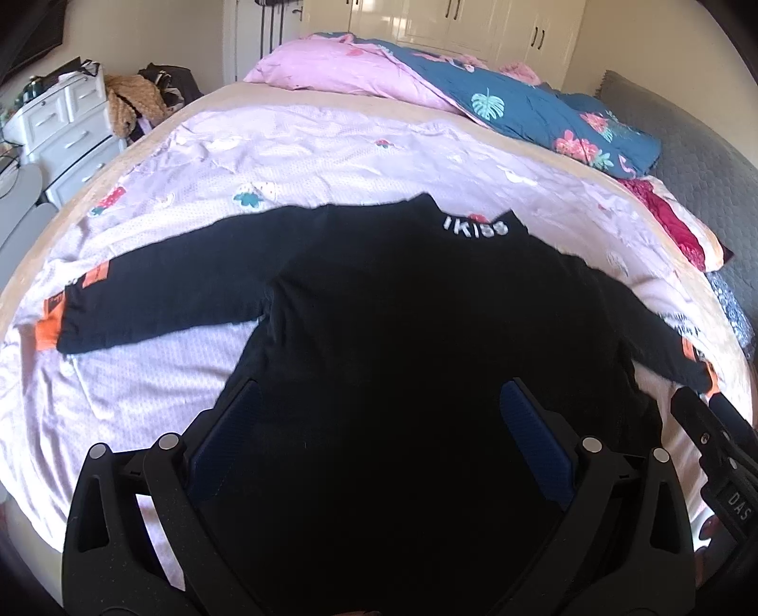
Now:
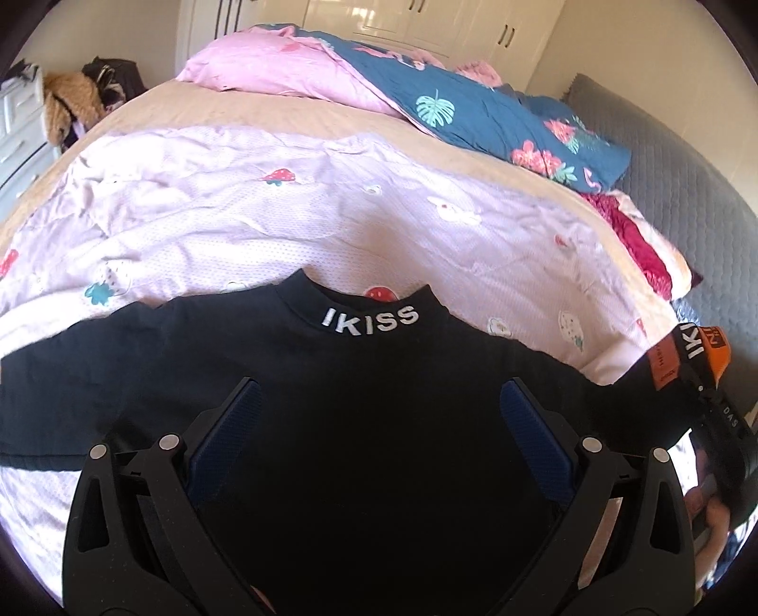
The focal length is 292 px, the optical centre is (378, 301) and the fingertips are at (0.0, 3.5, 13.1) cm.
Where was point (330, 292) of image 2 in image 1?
[443, 211]
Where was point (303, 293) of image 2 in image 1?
[429, 206]
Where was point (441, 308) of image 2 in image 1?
[523, 227]
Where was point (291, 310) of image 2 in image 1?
[421, 215]
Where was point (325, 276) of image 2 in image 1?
[438, 202]
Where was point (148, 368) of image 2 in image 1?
[307, 244]
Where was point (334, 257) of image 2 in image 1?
[441, 192]
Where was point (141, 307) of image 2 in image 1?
[295, 208]
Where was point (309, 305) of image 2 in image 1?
[433, 214]
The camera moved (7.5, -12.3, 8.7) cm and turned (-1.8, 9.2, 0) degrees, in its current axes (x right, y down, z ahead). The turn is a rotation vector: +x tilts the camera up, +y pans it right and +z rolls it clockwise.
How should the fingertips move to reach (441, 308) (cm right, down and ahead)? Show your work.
Same point in image 1: (523, 227)
Lens distortion: too large to triangulate
Estimated depth ≈ 29.8 cm
Right of the camera = (x - centre x) × depth / focal length = (441 - 378) × 29.8 / 292 = 6.4 cm
Down from the camera = (y - centre y) × depth / focal length = (308 - 301) × 29.8 / 292 = 0.7 cm
Offset = (right, down, depth) - fingertips = (6.4, 0.7, 29.8) - (0.0, 3.5, 13.1) = (6.4, -2.8, 16.7) cm
Would the fingertips close on that exact spot? no
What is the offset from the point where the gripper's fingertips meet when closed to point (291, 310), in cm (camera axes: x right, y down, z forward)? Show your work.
Same point in image 1: (421, 215)
Lens distortion: small
Corrected for the turn = (421, 215) rotated by (1.8, -9.2, 0) degrees = (374, 206)
Shift in y = 206 - 310 = -104 px
Pixels from centre = 206 - 301 = -95 px
Depth = (focal length × move down - pixels from centre × move ahead) / shift = (292 × (-12.3) - (-95) × 8.7) / (-104) = (-3591.6 - (-826.5)) / (-104) = -2765.1 / (-104) = 26.6 cm
Right of the camera ≈ -8.1 cm
Down from the camera ≈ 0.8 cm
Offset = (right, down, depth) - fingertips = (-8.1, 0.8, 26.6) - (0.0, 3.5, 13.1) = (-8.1, -2.7, 13.5) cm
Would the fingertips close on that exact spot? no
